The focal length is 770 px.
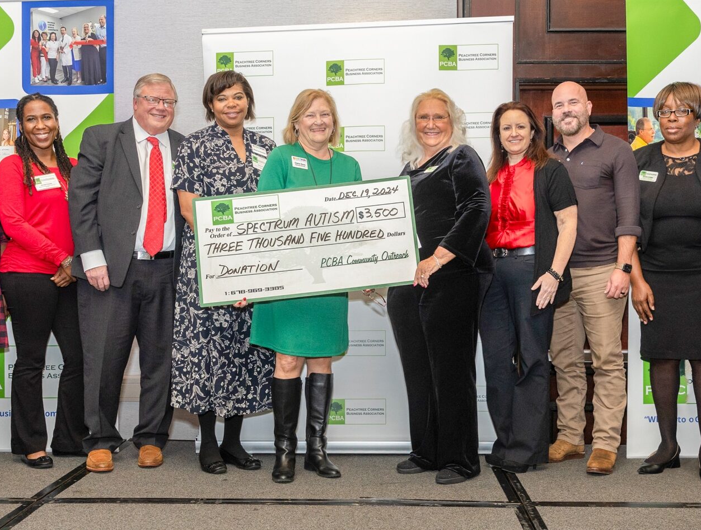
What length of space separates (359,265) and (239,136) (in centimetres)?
75

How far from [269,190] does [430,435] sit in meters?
1.19

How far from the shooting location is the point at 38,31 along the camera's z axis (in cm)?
399

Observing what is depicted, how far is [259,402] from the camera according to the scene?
326 centimetres

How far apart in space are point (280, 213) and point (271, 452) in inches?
49.2

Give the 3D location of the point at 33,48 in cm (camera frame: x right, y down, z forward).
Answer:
(-161, -110, 400)

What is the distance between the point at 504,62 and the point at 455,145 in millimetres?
666

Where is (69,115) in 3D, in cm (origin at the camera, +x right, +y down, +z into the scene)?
(-144, -77, 402)

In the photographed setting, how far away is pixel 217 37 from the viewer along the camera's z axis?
144 inches

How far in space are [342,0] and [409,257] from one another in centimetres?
182

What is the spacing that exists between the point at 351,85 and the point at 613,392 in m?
1.81

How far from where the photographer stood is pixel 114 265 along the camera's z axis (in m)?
3.26

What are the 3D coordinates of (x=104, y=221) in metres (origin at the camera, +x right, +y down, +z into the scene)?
(-1.03, -0.18, 3.28)

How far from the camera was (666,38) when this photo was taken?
339 centimetres

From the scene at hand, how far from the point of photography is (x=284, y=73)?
142 inches

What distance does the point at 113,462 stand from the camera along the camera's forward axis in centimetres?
347

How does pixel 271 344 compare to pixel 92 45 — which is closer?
pixel 271 344

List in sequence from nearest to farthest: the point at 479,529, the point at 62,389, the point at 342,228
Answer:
the point at 479,529, the point at 342,228, the point at 62,389

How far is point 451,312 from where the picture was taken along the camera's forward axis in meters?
2.96

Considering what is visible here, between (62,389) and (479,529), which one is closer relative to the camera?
(479,529)

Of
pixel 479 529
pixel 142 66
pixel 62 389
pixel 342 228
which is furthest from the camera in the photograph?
pixel 142 66

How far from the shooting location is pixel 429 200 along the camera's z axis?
9.88ft
